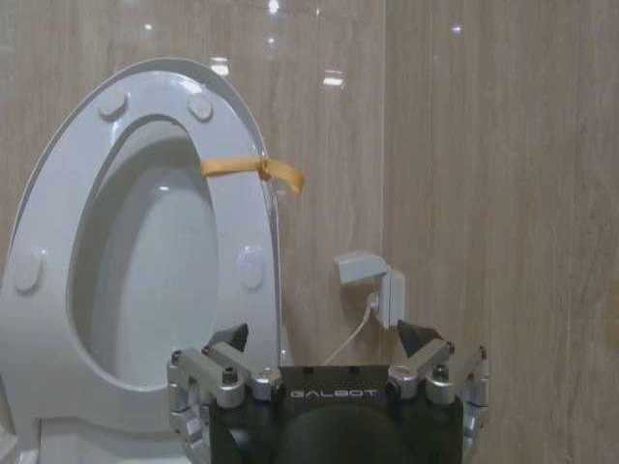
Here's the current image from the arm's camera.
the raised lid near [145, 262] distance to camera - 501 millimetres.
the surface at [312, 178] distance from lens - 790 millimetres.
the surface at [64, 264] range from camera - 410 millimetres.
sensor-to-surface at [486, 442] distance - 463 millimetres.
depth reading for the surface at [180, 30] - 775 millimetres.
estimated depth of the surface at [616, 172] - 286 millimetres.
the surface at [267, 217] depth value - 449 millimetres.
